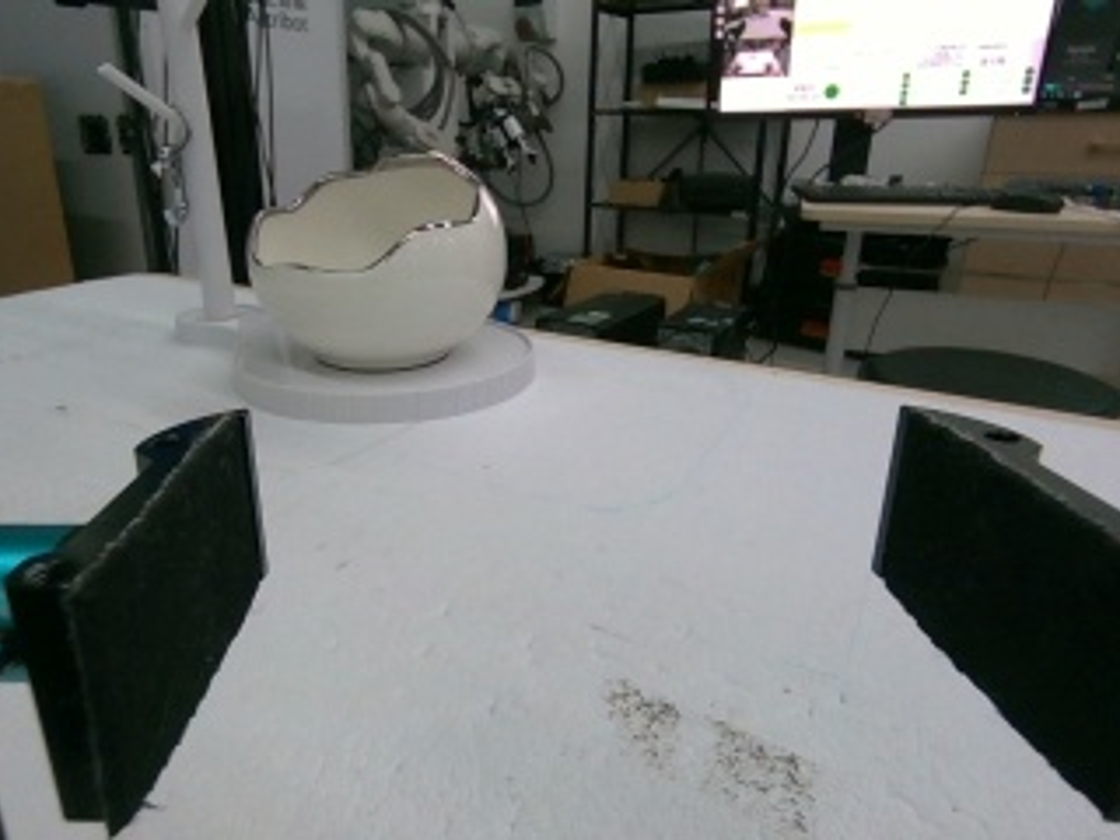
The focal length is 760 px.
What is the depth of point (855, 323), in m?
1.729
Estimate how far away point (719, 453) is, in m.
0.325
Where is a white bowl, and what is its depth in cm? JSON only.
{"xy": [404, 246], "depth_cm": 34.4}
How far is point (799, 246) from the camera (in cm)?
253.8
